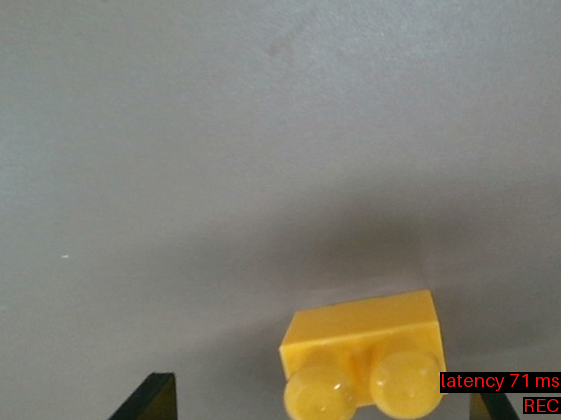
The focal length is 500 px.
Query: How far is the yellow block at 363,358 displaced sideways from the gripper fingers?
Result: 1.3 cm right.
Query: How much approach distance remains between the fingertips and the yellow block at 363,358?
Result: 2.3 cm.
